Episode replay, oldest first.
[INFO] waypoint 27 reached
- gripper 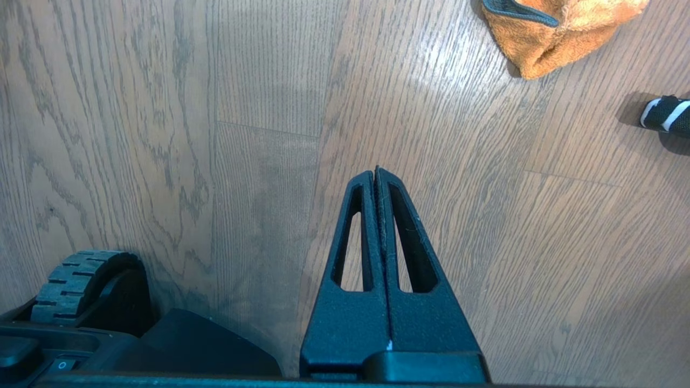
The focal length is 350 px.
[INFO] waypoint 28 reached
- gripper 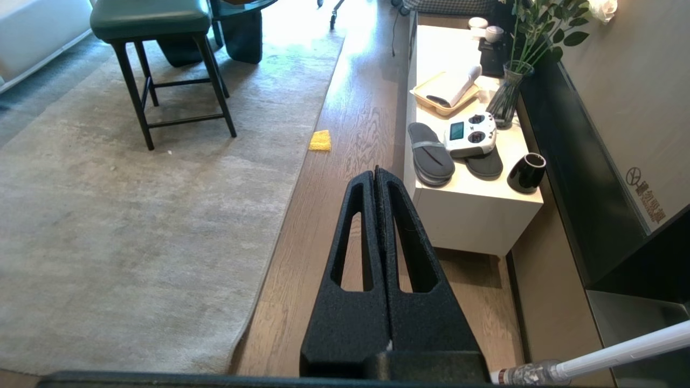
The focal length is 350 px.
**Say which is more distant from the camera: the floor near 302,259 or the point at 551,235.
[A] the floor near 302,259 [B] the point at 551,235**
[A]

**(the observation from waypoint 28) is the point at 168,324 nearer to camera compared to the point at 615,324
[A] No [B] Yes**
[A]

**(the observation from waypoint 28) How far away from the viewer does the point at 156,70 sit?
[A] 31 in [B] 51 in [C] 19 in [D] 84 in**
[D]

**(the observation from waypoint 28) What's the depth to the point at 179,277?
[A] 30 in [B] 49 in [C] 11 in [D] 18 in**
[B]

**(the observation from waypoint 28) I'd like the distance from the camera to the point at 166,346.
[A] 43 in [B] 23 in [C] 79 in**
[A]

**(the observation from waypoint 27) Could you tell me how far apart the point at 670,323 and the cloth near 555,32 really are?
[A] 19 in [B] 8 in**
[A]

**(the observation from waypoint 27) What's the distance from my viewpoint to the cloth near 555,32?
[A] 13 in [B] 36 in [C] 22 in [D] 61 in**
[A]

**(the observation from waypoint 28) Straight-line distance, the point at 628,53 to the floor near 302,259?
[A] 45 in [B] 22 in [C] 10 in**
[A]

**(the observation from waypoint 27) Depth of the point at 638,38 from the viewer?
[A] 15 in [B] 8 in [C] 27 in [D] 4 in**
[A]

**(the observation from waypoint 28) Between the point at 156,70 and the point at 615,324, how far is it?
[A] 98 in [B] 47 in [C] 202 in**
[A]

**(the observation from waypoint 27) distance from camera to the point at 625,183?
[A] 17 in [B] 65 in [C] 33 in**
[A]

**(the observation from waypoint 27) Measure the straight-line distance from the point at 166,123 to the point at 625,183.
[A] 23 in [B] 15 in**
[A]

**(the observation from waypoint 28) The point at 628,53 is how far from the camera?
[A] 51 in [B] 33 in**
[B]

